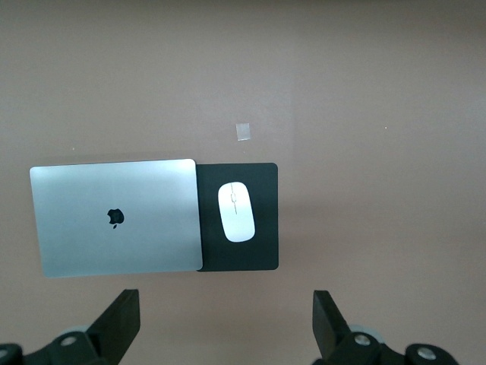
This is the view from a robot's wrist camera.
Prompt: What's the approach-axis offset to the mouse @ (236, 212) from the fingertips? Give it in m.
Response: 0.369 m

